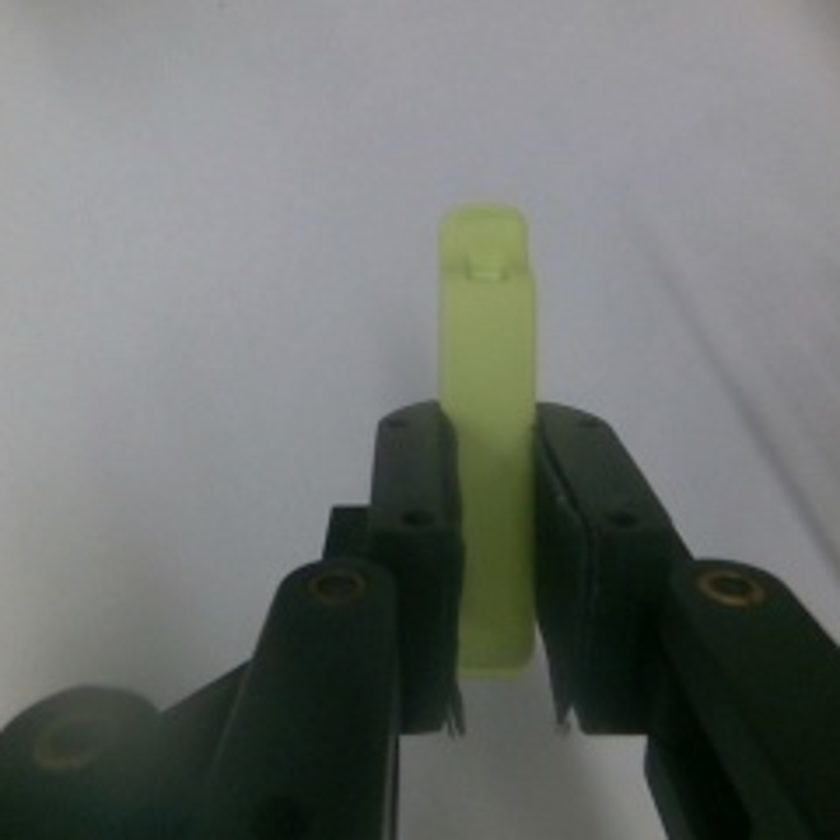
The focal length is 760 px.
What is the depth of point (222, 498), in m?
0.175
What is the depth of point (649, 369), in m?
0.169
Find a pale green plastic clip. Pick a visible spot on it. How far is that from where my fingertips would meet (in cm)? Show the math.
Where the fingertips would meet: at (479, 463), depth ≈ 11.2 cm
Pale green plastic clip: at (488, 334), depth ≈ 8.7 cm
Ahead = object depth − fingertip depth = 8.7 − 11.2 = -2.5 cm
Right of the fingertips ≈ -0.1 cm
Down from the fingertips ≈ -1.6 cm
Total distance = √(ahead² + right² + down²) = √((-2.5)² + (-0.1)² + (-1.6)²) = 3.0 cm
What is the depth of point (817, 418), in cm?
16.1
